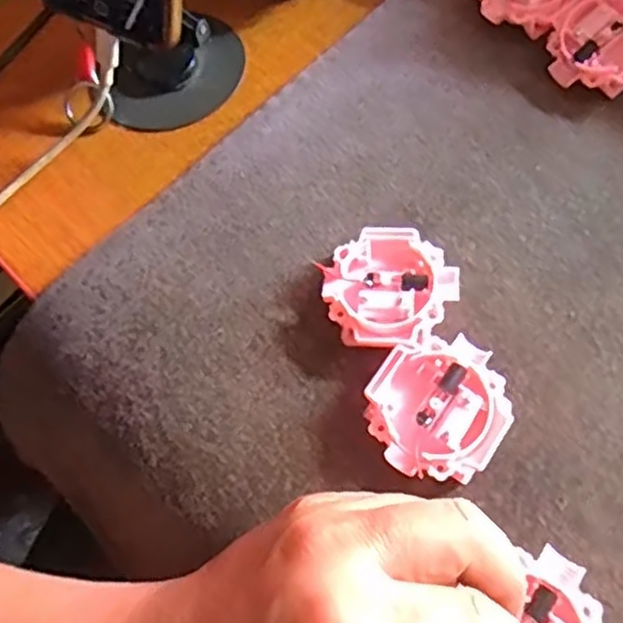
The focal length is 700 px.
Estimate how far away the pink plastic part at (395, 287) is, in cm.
29.4
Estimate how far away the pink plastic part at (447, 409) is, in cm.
27.0
